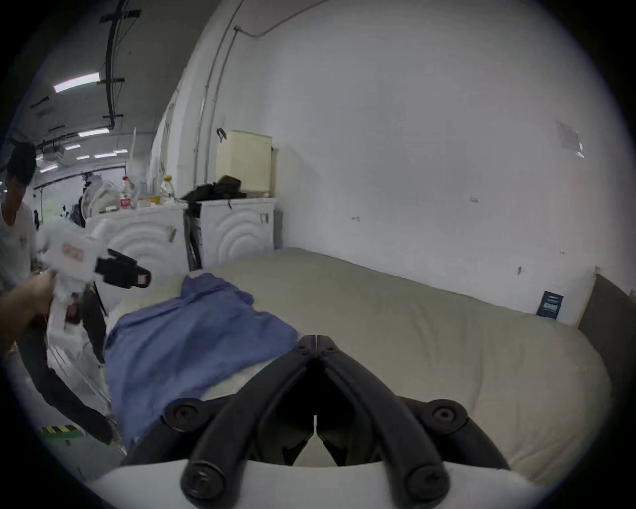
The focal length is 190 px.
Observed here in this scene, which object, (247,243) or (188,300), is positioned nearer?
(188,300)

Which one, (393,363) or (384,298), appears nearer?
(393,363)

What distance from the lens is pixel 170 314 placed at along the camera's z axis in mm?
462

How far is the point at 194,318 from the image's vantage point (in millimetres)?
458

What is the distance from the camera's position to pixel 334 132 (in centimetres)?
104.7

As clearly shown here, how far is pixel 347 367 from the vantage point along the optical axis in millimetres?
73

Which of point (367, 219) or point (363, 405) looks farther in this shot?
point (367, 219)

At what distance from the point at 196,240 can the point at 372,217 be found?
3.376ft

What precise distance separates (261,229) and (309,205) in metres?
0.376

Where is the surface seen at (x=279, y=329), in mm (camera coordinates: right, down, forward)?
(-101, 194, 458)

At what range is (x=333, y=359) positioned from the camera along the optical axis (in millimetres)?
81

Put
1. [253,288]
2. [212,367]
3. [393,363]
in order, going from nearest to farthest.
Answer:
1. [212,367]
2. [393,363]
3. [253,288]

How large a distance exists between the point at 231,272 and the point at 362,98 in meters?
1.249

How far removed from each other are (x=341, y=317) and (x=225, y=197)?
36.77 inches

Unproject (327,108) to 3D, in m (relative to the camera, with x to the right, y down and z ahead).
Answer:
(0.065, -0.996, 1.028)

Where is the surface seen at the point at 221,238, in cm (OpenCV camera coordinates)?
(-57.2, -9.7, 101.5)

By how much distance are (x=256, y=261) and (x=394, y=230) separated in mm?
773

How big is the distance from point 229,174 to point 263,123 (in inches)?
28.37

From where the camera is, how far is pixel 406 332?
1.622 feet

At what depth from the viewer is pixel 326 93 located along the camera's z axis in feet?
3.284

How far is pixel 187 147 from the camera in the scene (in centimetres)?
133.3

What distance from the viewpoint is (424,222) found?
85.8 cm

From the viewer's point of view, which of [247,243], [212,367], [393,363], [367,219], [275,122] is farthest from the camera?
[275,122]
